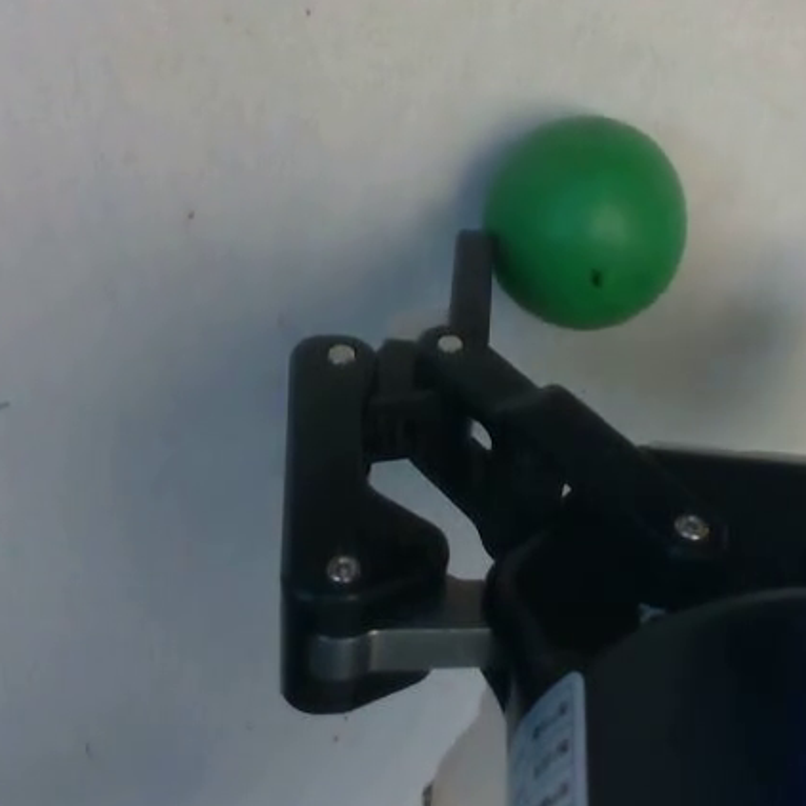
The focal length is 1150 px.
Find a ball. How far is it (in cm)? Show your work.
Position in the image: (587, 220)
Edges: (560, 118), (612, 325)
Size in pixels = √((612 - 560)² + (325 - 118)²) = 213 px
Real size ≈ 4.3 cm
Distance from the camera = focal length × real size / size in pixels = 1150 × 4.3 / 213 = 23.2 cm
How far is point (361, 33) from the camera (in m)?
0.236
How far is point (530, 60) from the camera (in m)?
0.243
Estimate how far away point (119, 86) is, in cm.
23.9
